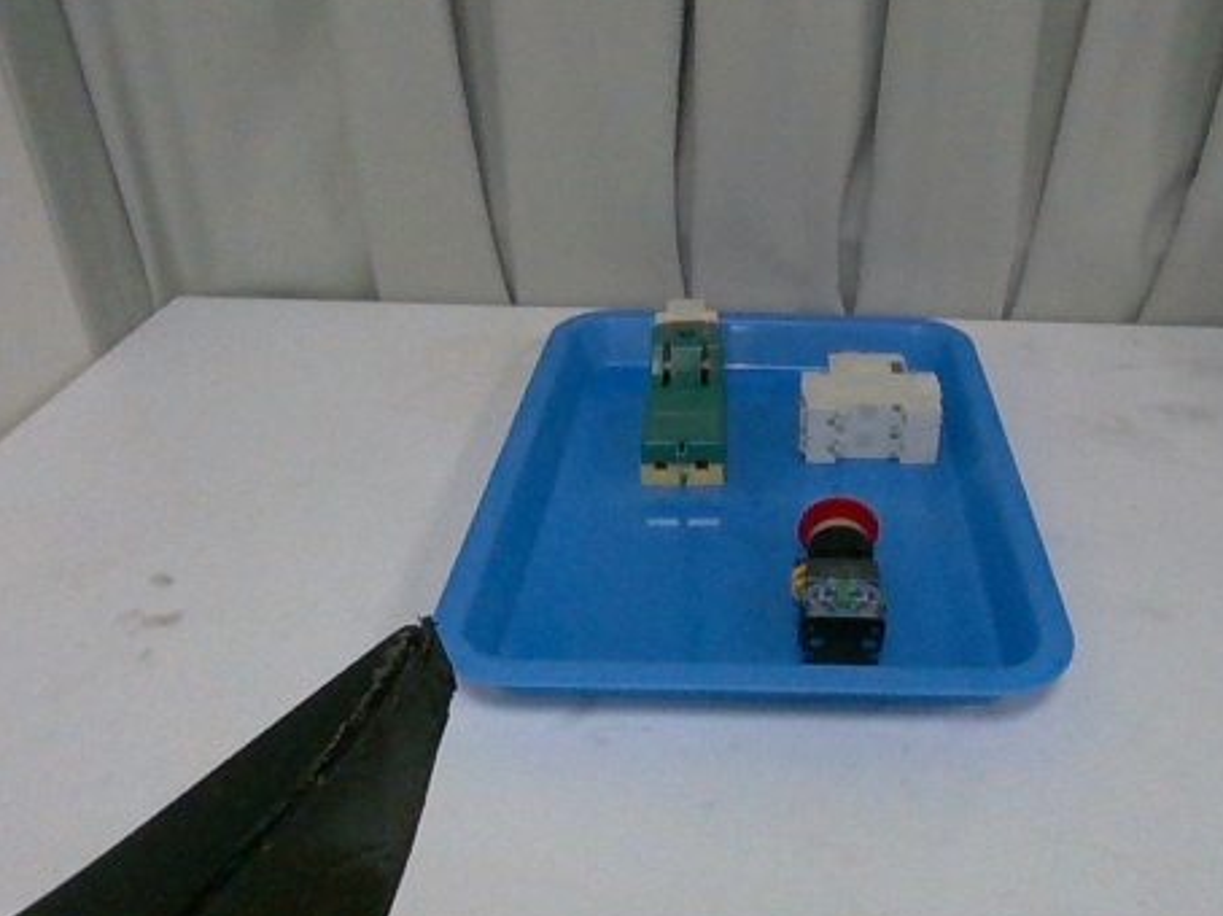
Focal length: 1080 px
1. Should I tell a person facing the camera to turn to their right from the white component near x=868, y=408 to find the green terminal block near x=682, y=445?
Yes
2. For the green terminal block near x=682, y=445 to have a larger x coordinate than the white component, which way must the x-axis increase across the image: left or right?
Left
